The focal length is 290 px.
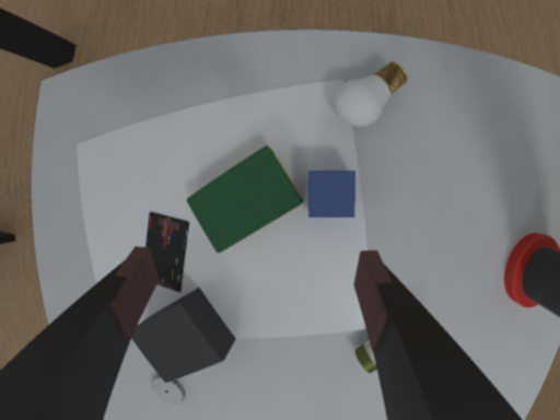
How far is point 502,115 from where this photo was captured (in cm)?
24.3

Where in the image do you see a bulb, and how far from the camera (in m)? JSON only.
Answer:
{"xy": [369, 94], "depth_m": 0.222}

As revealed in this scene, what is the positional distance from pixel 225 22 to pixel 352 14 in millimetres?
517

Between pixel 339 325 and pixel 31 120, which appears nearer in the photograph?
pixel 339 325

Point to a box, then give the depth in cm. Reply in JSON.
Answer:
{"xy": [184, 337], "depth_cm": 26.0}

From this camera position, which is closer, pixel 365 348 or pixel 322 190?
pixel 322 190

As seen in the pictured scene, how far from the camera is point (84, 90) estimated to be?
30.8cm

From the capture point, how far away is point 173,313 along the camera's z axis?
0.848 feet

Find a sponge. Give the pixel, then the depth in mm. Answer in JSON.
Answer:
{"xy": [244, 199], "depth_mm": 263}

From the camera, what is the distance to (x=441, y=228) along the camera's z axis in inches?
10.44

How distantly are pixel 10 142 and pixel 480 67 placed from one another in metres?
2.221

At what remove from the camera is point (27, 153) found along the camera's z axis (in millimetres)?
1199

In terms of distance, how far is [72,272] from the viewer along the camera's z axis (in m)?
0.334

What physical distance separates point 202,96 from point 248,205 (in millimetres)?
133

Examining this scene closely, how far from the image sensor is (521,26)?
803 mm

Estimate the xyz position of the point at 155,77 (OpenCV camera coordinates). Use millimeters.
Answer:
(-148, -158, 292)

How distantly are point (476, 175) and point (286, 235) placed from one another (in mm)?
216

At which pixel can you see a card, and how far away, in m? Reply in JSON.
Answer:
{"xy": [167, 248], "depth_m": 0.305}

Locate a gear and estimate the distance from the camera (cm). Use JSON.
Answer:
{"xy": [168, 391], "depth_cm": 31.8}

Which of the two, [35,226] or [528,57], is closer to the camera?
[35,226]

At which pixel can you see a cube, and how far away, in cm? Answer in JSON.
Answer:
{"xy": [331, 194], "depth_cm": 23.7}

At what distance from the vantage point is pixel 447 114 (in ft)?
0.833

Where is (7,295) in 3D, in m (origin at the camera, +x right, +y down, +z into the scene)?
(-2.013, 0.633, 1.352)
